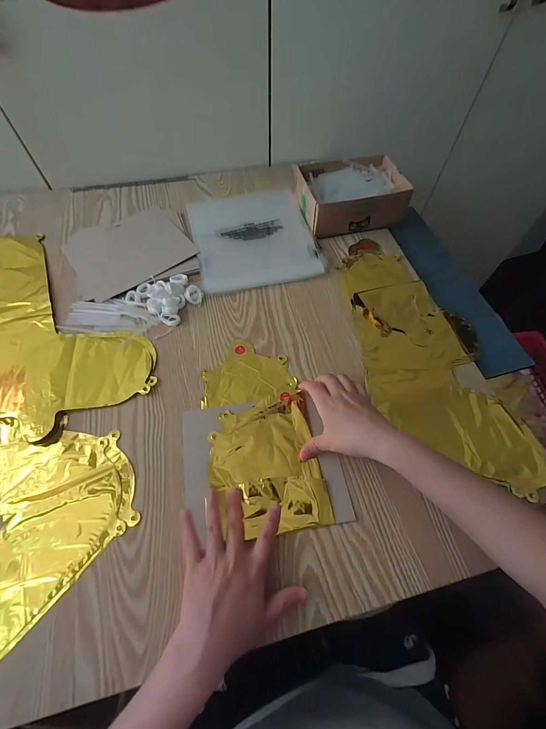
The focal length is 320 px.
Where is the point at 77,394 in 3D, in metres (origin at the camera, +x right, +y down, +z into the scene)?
(-0.269, 0.041, 0.442)

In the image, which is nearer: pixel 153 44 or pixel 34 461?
pixel 34 461

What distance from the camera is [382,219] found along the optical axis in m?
0.60

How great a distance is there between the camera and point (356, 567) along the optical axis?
1.150ft

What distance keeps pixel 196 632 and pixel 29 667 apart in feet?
0.61

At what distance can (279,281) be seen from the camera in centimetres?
55.7

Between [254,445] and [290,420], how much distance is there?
0.189 feet

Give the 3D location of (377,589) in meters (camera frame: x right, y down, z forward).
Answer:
(0.110, 0.238, 0.341)

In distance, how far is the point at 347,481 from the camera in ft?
1.29

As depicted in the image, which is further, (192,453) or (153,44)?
(153,44)

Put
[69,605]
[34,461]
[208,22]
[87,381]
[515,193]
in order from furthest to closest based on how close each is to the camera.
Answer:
[515,193]
[208,22]
[87,381]
[34,461]
[69,605]

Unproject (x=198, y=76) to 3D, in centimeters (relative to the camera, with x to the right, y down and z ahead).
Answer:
(-14.1, -54.2, 60.6)

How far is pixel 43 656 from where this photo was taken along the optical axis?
12.37 inches

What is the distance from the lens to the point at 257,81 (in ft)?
2.03

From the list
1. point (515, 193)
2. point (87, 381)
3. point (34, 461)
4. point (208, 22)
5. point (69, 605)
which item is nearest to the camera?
point (69, 605)

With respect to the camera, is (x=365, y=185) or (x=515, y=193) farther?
(x=515, y=193)

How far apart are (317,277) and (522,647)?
0.73m

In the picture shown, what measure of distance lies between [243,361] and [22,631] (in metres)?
0.37

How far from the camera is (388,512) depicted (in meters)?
0.38

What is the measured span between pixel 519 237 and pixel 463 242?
0.20 m

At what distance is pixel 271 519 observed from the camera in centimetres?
36.4

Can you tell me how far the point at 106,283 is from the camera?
542 millimetres

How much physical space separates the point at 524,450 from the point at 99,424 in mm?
558
